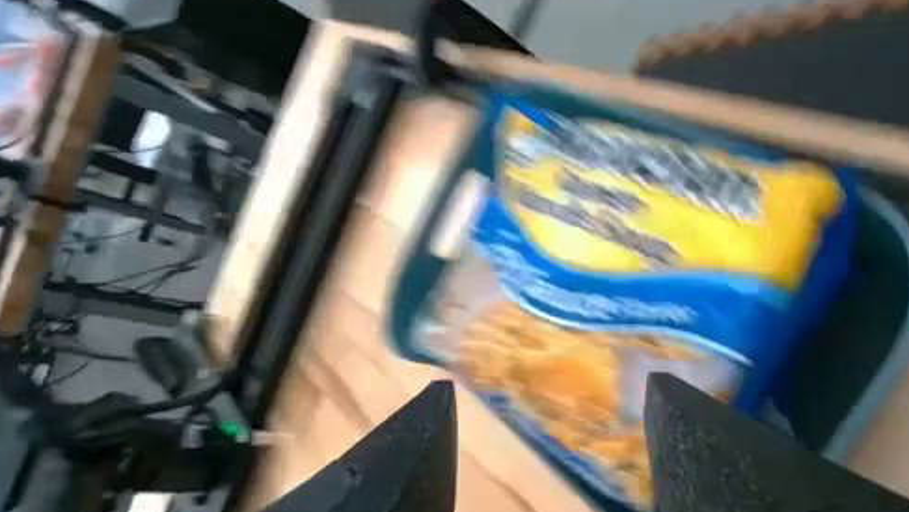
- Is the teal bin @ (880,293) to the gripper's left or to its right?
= right
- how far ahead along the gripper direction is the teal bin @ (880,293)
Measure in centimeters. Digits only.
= 9.2
